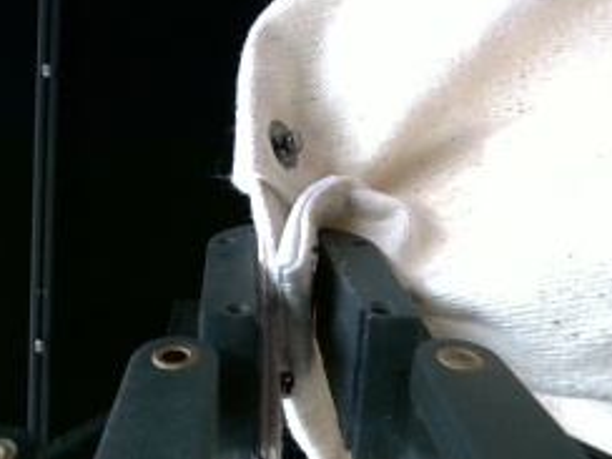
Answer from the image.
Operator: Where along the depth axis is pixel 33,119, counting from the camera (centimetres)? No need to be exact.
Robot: 100 centimetres.
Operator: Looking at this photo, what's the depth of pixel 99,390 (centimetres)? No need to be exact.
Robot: 112 centimetres.
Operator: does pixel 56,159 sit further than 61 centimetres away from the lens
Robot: Yes.
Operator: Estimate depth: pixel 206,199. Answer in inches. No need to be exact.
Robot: 46 inches.
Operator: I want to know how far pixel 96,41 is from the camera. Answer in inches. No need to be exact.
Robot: 41 inches.
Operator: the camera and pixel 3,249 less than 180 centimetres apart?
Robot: Yes.
